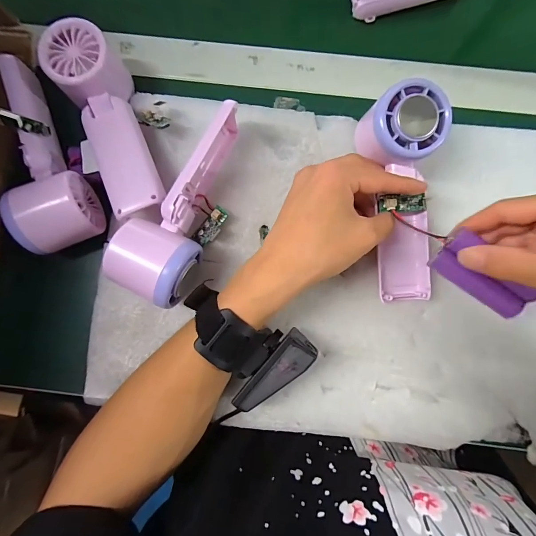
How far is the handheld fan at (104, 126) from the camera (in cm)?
27.3
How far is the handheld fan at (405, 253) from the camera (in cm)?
27.0
